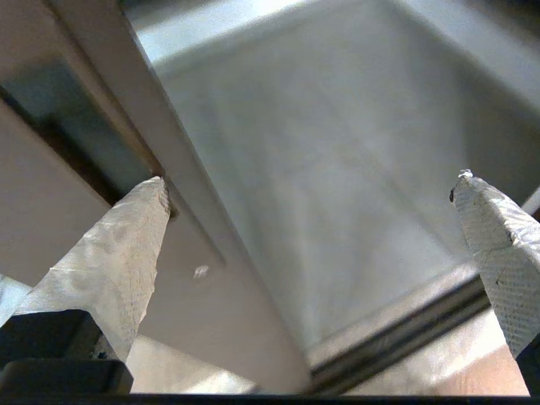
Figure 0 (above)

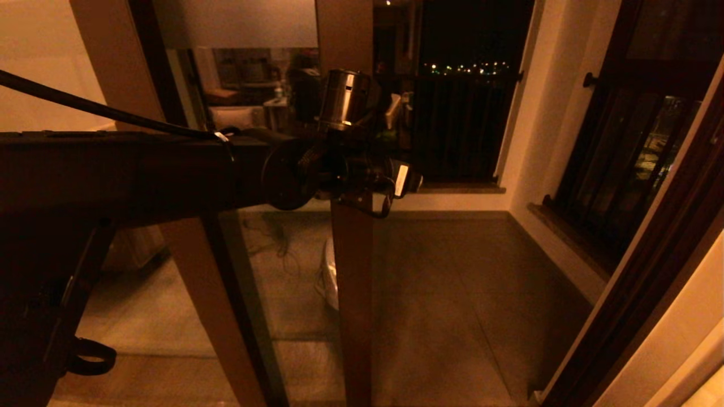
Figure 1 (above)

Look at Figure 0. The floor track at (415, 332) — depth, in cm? 109 cm.
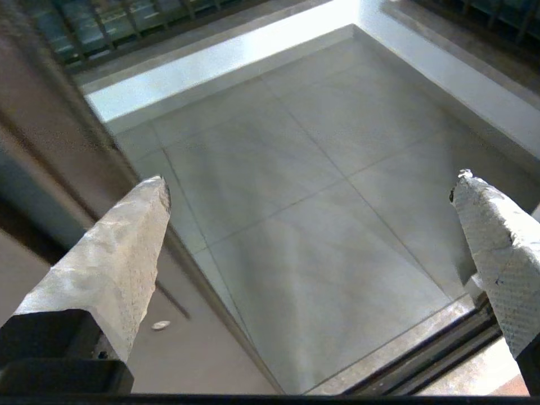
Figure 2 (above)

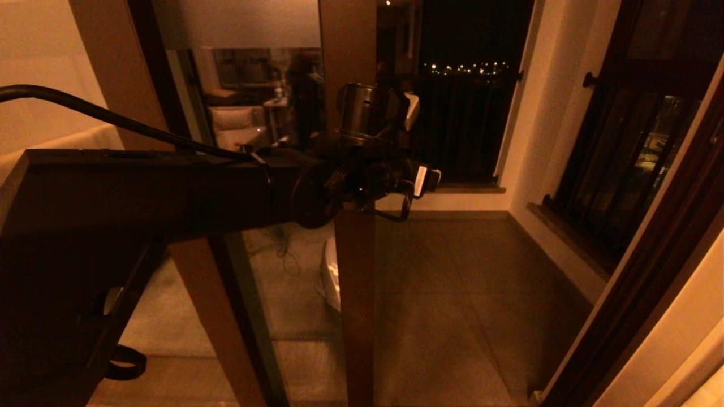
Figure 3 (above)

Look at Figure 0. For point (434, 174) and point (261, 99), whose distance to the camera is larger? Point (261, 99).
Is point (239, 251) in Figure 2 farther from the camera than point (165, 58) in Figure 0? No.
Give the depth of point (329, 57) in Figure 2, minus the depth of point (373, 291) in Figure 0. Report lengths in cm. 75 cm.
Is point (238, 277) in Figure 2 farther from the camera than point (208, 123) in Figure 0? No.
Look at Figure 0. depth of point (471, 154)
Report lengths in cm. 141 cm.
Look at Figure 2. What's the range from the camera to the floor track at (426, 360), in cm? 106 cm.
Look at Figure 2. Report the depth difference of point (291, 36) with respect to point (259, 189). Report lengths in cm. 48 cm.
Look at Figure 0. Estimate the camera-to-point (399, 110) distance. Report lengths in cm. 156 cm.
